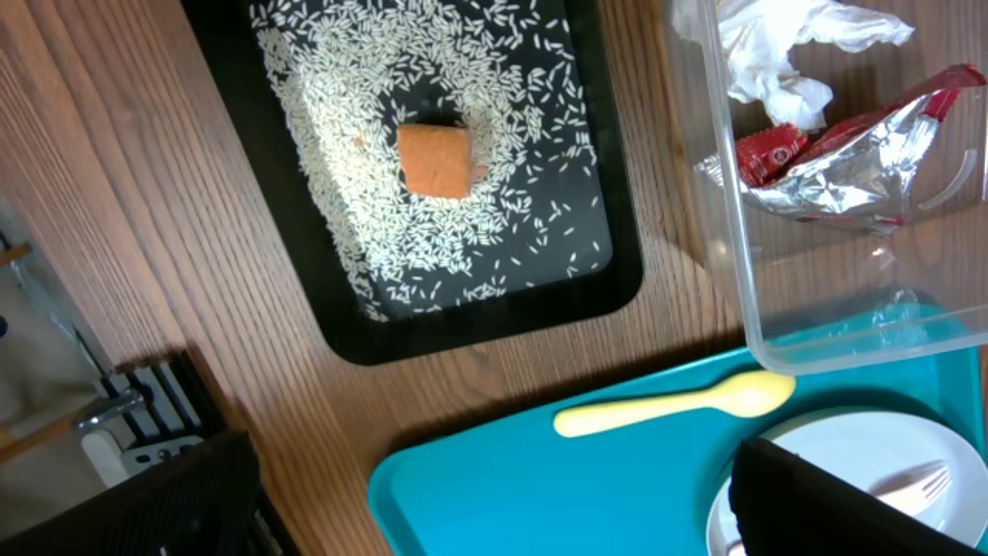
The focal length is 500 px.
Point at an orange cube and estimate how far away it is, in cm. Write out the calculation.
Pixel: (434, 145)
Edges: (434, 125), (434, 196)
Size in the image = 196 - 125 = 71 px
True size ≈ 3.7 cm
Distance = focal length · true size / size in the image = 500 · 3.7 / 71 = 26.1 cm
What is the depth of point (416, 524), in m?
0.39
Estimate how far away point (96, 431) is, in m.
0.33
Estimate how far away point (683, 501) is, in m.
0.37
